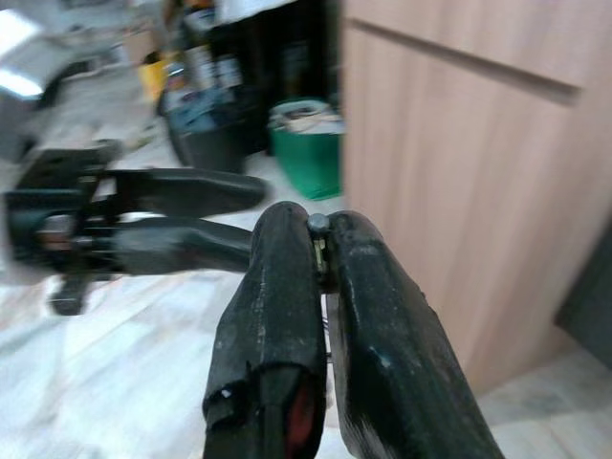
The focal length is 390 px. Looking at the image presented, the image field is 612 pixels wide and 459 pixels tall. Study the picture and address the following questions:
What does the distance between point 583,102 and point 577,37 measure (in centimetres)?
6.9

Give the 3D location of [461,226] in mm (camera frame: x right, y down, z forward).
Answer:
(298, 10, 700)

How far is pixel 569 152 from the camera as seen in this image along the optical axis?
0.460 meters

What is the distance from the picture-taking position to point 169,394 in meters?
0.928

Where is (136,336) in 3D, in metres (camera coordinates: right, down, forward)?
(-0.453, 0.324, 1.076)

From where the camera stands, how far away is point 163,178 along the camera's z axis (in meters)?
0.200

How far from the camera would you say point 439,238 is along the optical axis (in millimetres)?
781

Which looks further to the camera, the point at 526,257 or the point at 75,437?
the point at 75,437

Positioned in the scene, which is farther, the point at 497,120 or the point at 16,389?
the point at 16,389

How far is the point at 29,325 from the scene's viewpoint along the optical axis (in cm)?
115.1

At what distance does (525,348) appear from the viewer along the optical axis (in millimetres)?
748

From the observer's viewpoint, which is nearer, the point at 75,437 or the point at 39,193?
the point at 39,193

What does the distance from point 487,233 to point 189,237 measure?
0.601 meters

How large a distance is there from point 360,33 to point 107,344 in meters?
1.024

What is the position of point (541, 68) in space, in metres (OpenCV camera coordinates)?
(0.292, -0.182, 0.456)

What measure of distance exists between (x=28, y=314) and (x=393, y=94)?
48.32 inches

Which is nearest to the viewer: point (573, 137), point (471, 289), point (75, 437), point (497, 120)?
point (573, 137)

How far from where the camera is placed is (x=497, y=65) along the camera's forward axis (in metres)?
0.517

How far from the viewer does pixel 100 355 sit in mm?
1036

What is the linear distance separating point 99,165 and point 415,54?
64.3 centimetres

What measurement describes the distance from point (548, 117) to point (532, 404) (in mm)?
684

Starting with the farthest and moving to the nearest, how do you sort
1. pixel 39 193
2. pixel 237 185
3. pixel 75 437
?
pixel 75 437 > pixel 237 185 > pixel 39 193

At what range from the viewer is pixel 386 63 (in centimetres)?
77.5
